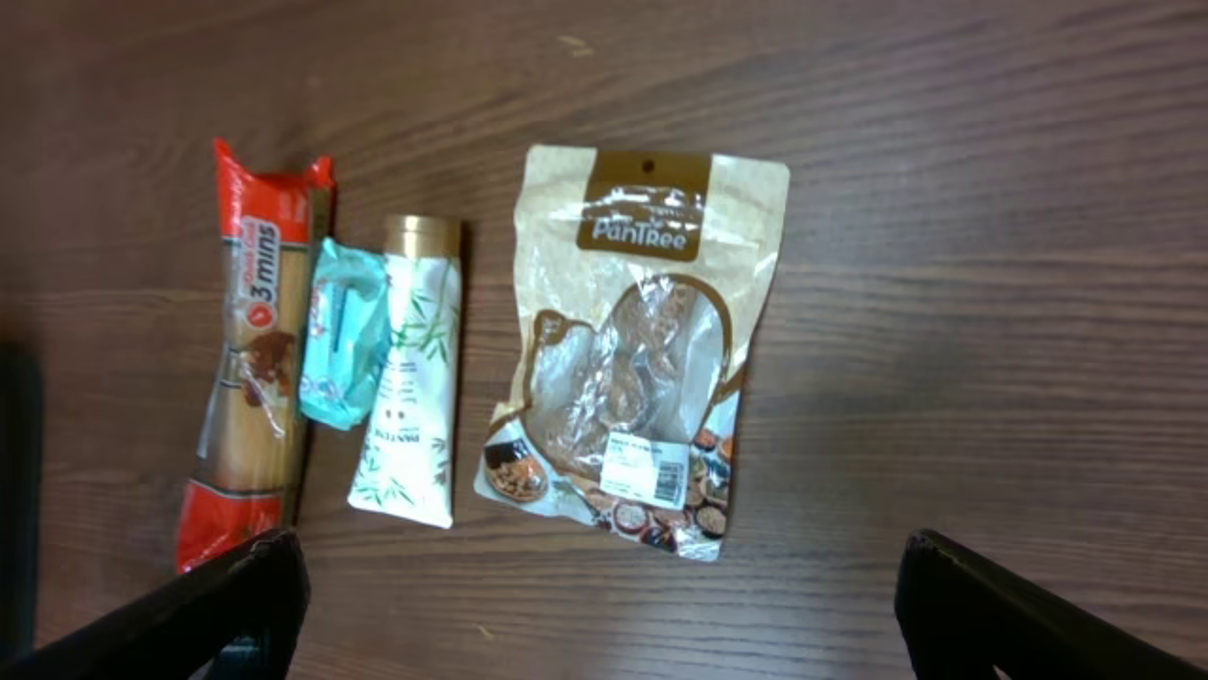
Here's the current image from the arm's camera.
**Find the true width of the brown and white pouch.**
14.0 centimeters

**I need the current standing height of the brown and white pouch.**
3.4 centimeters

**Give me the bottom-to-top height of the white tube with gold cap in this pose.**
4.9 centimeters

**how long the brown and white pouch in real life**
22.2 centimeters

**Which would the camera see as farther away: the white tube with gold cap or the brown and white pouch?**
The white tube with gold cap

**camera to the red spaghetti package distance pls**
43.4 centimeters

